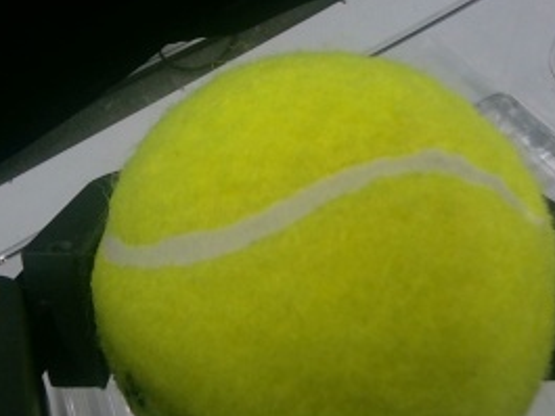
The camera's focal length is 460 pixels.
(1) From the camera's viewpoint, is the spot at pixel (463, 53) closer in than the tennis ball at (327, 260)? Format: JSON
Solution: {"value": false}
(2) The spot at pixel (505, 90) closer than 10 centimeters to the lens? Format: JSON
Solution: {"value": false}
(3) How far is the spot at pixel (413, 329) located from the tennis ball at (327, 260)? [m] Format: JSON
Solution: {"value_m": 0.013}
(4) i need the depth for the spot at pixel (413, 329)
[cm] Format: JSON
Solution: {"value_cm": 5.5}
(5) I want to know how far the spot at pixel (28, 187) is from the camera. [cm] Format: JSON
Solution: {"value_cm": 28.8}
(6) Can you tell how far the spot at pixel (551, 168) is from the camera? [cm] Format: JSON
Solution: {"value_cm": 22.2}
